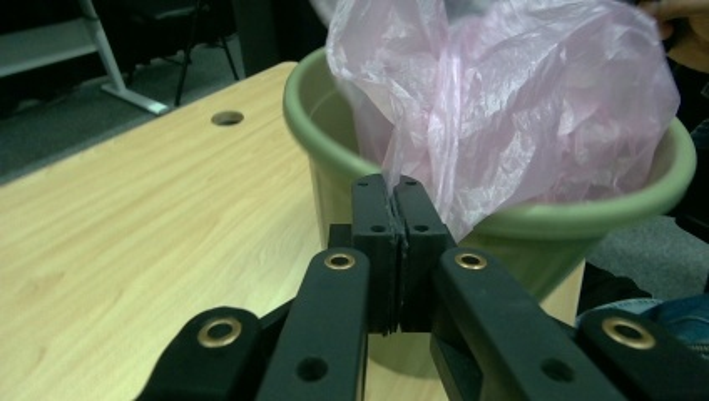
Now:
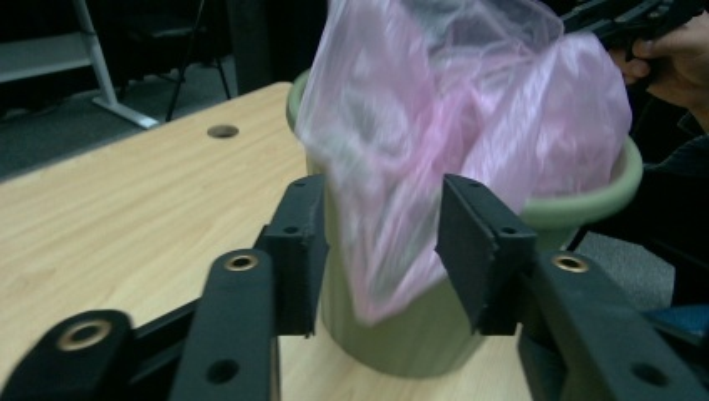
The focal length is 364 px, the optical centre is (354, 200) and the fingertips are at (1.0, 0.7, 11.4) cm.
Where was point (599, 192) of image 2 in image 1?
[644, 191]
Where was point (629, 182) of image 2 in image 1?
[681, 177]
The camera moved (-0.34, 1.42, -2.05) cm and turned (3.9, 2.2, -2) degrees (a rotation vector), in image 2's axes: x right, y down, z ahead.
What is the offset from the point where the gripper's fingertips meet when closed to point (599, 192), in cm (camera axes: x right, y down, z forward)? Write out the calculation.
In image 1: (644, 191)
Lens distortion: small
Without the rotation = (644, 191) rotated by (-3.9, -2.2, 2) degrees = (622, 225)
Shift in y = 225 - 192 = 33 px
Pixels from centre = 225 - 200 = 25 px
Depth = (focal length × move down - pixels from centre × move ahead) / shift = (364 × 1.42 - 25 × (-2.05)) / 33 = (516.88 - (-51.25)) / 33 = 568.13 / 33 = 17.2 cm
Right of the camera = (x - centre x) × depth / focal length = (599 - 354) × 17.2 / 364 = 11.6 cm
Down from the camera = (y - centre y) × depth / focal length = (192 - 200) × 17.2 / 364 = -0.4 cm
From the fingertips = (right, down, depth) - fingertips = (11.6, -0.4, 17.2) - (1.0, 0.7, 11.4) = (10.6, -1.1, 5.8) cm
Would closing now pinch that exact spot? no
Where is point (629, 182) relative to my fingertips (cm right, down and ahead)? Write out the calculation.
In image 1: (681, 177)
Lens distortion: small
Without the rotation = (681, 177) rotated by (-3.9, -2.2, 2) degrees = (656, 213)
Shift in y = 213 - 182 = 31 px
Pixels from centre = 213 - 200 = 13 px
Depth = (focal length × move down - pixels from centre × move ahead) / shift = (364 × 1.42 - 13 × (-2.05)) / 31 = (516.88 - (-26.65)) / 31 = 543.53 / 31 = 17.5 cm
Right of the camera ≈ 13.4 cm
Down from the camera ≈ -0.9 cm
From the fingertips = (right, down, depth) - fingertips = (13.4, -0.9, 17.5) - (1.0, 0.7, 11.4) = (12.4, -1.6, 6.1) cm
Would closing now pinch that exact spot? no
